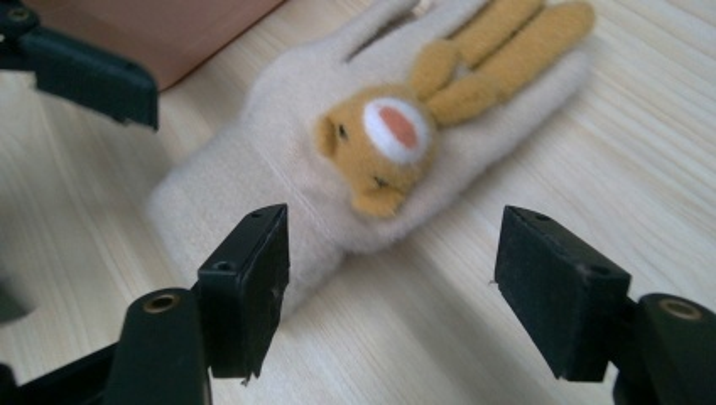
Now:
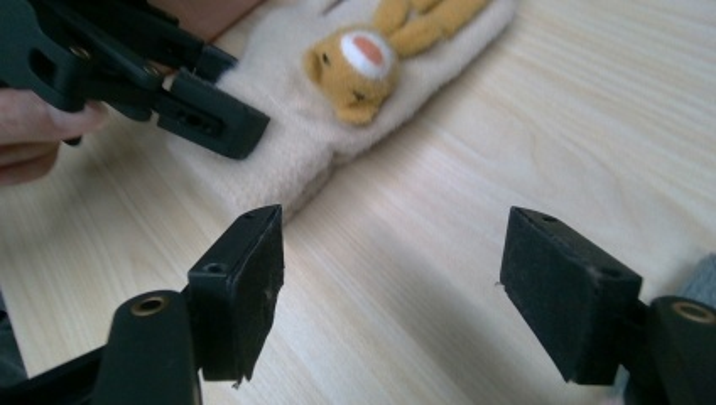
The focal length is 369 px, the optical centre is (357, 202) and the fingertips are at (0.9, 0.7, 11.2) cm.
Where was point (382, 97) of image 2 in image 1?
[412, 183]
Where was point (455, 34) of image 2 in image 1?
[511, 98]
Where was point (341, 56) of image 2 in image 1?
[363, 132]
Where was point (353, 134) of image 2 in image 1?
[371, 230]
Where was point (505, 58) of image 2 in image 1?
[573, 130]
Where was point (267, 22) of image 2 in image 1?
[277, 64]
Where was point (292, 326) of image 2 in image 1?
out of view
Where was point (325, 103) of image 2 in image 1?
[339, 184]
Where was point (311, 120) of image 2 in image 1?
[320, 205]
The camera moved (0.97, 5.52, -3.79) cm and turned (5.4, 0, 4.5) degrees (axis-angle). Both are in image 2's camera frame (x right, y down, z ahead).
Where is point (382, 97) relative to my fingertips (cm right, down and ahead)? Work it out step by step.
Match in image 1: (412, 183)
Lens distortion: small
Corrected for the turn = (412, 183) rotated by (-5.4, 0, -4.5) degrees = (412, 214)
Parallax in y = 214 - 97 = 117 px
Pixels from centre = 214 - 202 = 12 px
Depth = (focal length * move down - pixels from centre * move ahead) / parallax = (369 * 5.52 - 12 * (-3.79)) / 117 = (2036.88 - (-45.48)) / 117 = 2082.36 / 117 = 17.8 cm
Right of the camera = (x - centre x) * depth / focal length = (382 - 357) * 17.8 / 369 = 1.2 cm
Down from the camera = (y - centre y) * depth / focal length = (97 - 202) * 17.8 / 369 = -5.1 cm
Offset = (right, down, depth) - fingertips = (1.2, -5.1, 17.8) - (0.9, 0.7, 11.2) = (0.3, -5.8, 6.6) cm
Between the fingers? no
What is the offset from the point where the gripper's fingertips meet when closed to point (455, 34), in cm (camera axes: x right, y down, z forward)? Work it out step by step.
Match in image 1: (511, 98)
Lens distortion: small
Corrected for the turn = (511, 98) rotated by (-5.4, 0, -4.5) degrees = (500, 123)
Parallax in y = 123 - 34 = 89 px
Pixels from centre = 123 - 202 = -79 px
Depth = (focal length * move down - pixels from centre * move ahead) / parallax = (369 * 5.52 - (-79) * (-3.79)) / 89 = (2036.88 - 299.41) / 89 = 1737.47 / 89 = 19.5 cm
Right of the camera = (x - centre x) * depth / focal length = (455 - 357) * 19.5 / 369 = 5.2 cm
Down from the camera = (y - centre y) * depth / focal length = (34 - 202) * 19.5 / 369 = -8.9 cm
Offset = (right, down, depth) - fingertips = (5.2, -8.9, 19.5) - (0.9, 0.7, 11.2) = (4.3, -9.6, 8.3) cm
Between the fingers? no
